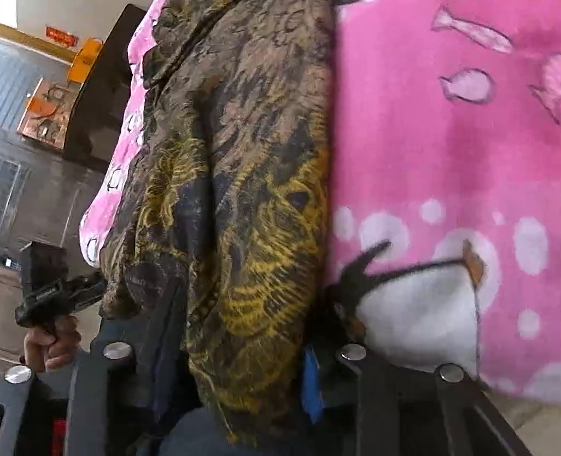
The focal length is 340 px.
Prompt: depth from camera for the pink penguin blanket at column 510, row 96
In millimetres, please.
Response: about 66 millimetres

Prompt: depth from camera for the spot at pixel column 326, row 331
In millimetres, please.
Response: about 97 millimetres

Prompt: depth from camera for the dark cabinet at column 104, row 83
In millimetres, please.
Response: about 1603 millimetres

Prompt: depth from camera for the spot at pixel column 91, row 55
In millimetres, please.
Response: about 1542 millimetres

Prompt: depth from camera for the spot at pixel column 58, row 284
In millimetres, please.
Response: about 358 millimetres

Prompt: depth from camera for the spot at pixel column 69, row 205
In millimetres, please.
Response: about 2155 millimetres

